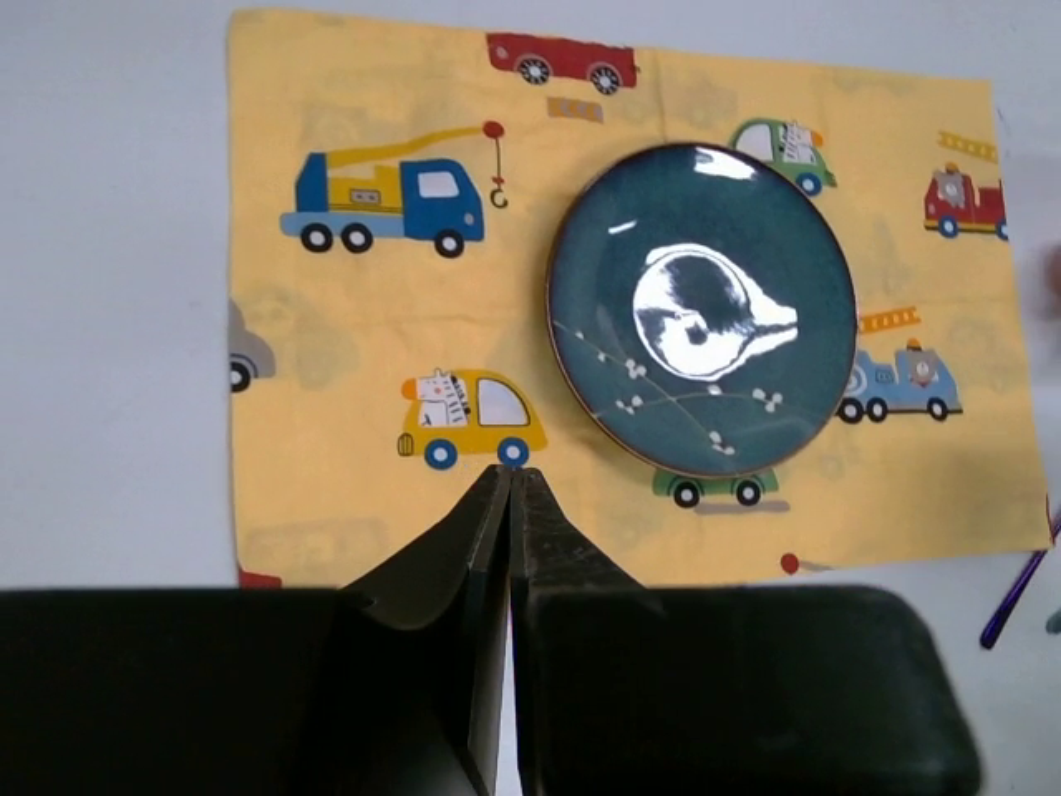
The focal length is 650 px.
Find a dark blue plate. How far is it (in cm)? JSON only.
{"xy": [702, 299], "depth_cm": 42.1}
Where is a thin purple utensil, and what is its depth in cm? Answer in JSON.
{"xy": [1000, 617], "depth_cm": 46.4}
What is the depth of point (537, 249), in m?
0.403
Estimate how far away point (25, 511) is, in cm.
32.4
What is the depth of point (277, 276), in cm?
36.5
